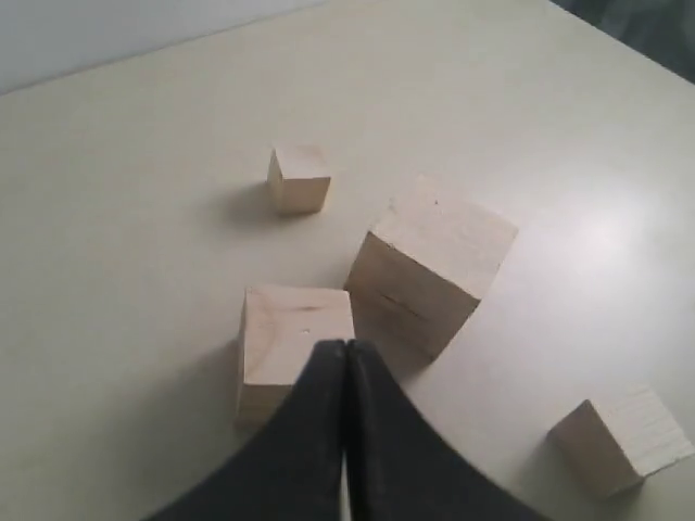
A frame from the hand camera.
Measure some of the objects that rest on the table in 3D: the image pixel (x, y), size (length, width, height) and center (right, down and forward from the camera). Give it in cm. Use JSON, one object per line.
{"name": "wooden block", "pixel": [299, 177], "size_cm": [4.1, 3.4, 4.0], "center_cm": [-4.0, -6.1, 42.0]}

